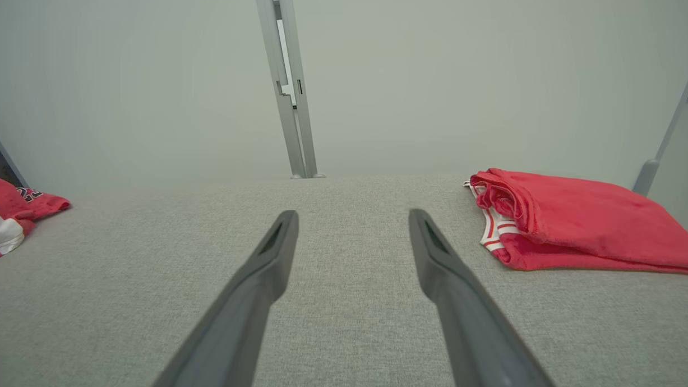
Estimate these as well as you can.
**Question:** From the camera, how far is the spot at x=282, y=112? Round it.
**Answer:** 75 cm

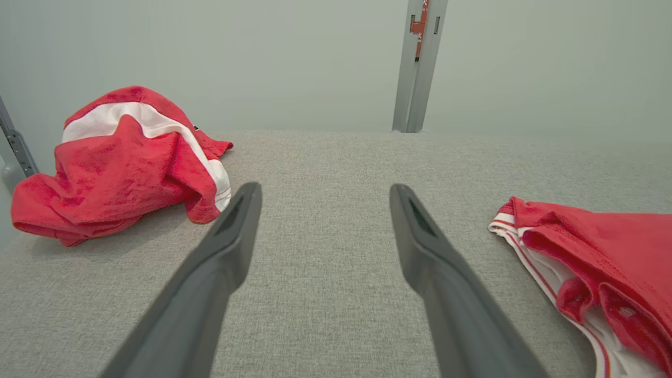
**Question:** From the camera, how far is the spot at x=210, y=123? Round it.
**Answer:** 78 cm

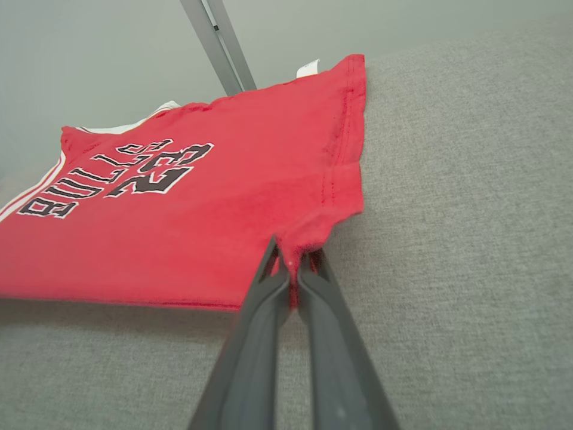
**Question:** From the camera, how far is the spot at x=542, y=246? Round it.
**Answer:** 14 cm

